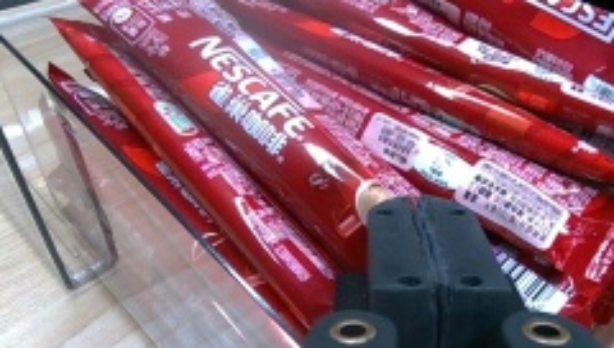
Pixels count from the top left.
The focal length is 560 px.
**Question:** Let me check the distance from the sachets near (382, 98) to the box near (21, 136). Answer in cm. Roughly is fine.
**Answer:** 10 cm

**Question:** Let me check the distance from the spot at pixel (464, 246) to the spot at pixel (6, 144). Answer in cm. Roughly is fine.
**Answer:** 13 cm

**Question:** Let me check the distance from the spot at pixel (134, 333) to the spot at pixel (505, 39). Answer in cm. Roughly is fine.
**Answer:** 16 cm

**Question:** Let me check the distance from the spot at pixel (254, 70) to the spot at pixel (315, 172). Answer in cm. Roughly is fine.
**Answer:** 4 cm

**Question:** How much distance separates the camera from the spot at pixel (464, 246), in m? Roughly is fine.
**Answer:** 0.09 m

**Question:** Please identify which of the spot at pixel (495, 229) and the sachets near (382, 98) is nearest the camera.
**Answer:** the spot at pixel (495, 229)

